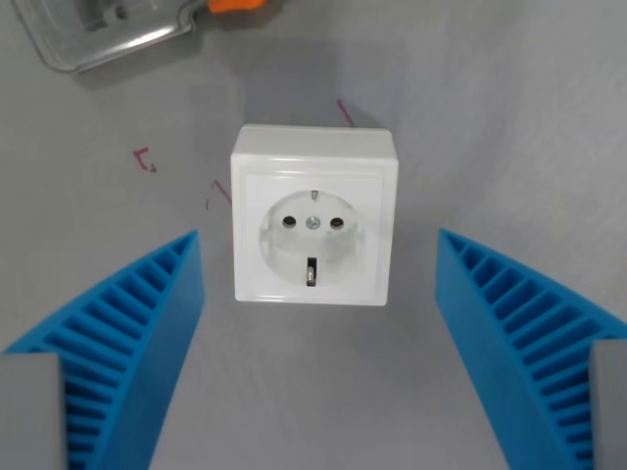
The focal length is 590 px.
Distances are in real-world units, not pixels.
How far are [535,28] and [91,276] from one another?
224 mm

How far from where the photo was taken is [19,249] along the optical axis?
0.915 feet

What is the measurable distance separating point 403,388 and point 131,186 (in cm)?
16.9

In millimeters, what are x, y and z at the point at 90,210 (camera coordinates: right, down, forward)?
(-103, -14, 270)

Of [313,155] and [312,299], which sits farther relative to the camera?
[312,299]

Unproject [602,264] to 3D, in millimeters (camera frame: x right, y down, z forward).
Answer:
(134, 11, 280)

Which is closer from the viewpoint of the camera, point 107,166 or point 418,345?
point 107,166

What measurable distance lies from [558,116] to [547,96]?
10 mm

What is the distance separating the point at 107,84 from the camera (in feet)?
0.81

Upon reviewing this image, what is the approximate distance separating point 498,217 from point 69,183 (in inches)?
7.61

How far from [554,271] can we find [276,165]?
0.15 m

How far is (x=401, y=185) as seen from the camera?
26.4cm

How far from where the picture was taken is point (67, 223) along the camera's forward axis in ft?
0.90

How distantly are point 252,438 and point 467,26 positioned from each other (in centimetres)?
23.2

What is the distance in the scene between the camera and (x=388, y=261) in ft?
0.74

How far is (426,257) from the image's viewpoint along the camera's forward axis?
279 millimetres

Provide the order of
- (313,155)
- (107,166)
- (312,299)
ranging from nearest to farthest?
(313,155), (312,299), (107,166)

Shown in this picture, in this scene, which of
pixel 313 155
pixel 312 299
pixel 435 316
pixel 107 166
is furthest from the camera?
pixel 435 316

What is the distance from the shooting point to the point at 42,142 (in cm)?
25.8

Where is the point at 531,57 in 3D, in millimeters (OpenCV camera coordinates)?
(87, -74, 242)

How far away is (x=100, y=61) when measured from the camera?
0.782 feet

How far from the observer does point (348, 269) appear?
0.23 m
